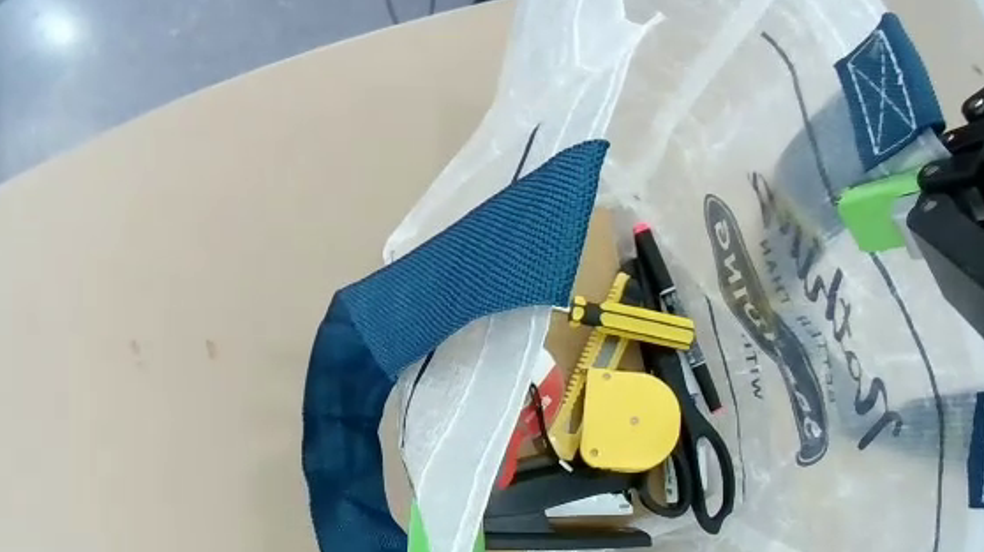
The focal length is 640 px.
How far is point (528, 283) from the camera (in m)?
0.119
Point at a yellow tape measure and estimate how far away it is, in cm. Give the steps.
Pixel: (630, 420)
Endpoints: (624, 471), (635, 372)
Apparent size = √((635 − 624)² + (471 − 372)²) = 100 px
Actual size ≈ 5.5 cm
Depth = focal length × actual size ÷ apparent size = 640 × 5.5 ÷ 100 = 35.2 cm
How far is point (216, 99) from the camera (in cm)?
42.5
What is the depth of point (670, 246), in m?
0.395
